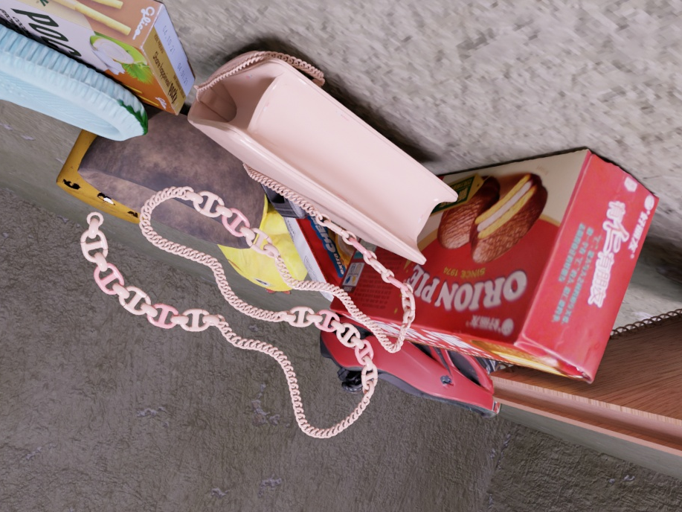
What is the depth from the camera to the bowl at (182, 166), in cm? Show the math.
Edges: (94, 139), (259, 227)
True size parallel to the image plane ≈ 16.3 cm
Size in pixels = √((259 - 94)² + (227 - 139)²) = 187 px
Focal length ≈ 680 px
Distance from the camera = focal length × true size / size in pixels = 680 × 16.3 / 187 = 59.3 cm
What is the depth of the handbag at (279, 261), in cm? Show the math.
Edges: (92, 212), (350, 427)
True size parallel to the image plane ≈ 20.8 cm
Size in pixels = √((350 - 92)² + (427 - 212)²) = 336 px
Distance from the camera = focal length × true size / size in pixels = 680 × 20.8 / 336 = 42.1 cm
